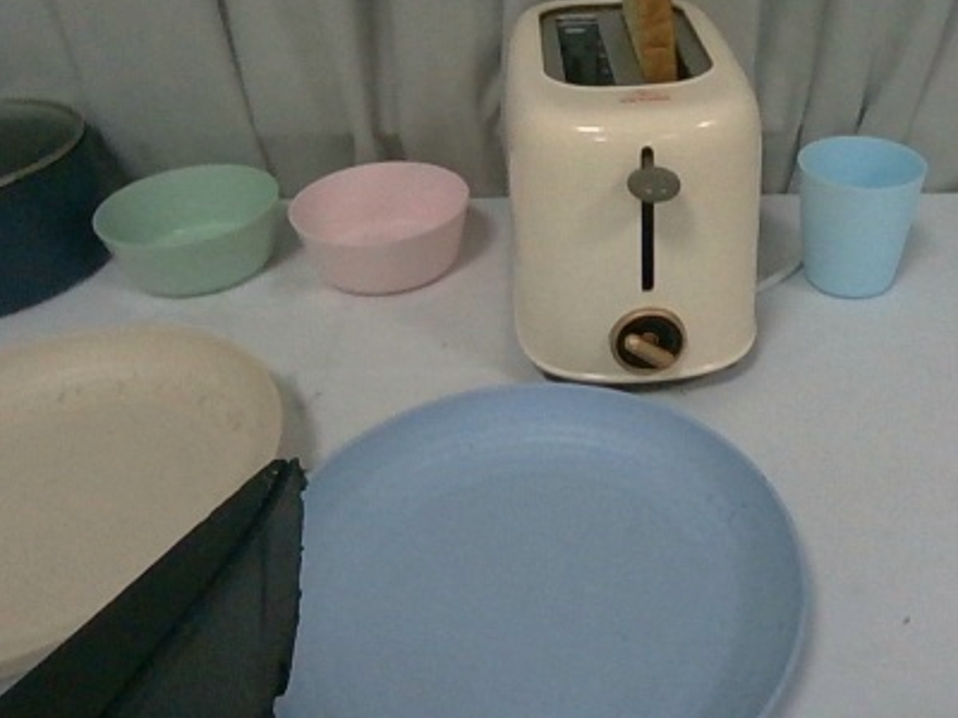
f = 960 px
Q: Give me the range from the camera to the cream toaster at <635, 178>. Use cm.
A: 44.1 centimetres
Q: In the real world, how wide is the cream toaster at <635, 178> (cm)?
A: 12.4 centimetres
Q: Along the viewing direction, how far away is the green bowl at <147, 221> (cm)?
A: 65.1 centimetres
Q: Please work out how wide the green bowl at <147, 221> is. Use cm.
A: 10.7 centimetres
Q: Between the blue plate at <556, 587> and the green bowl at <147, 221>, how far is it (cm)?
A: 41.3 centimetres
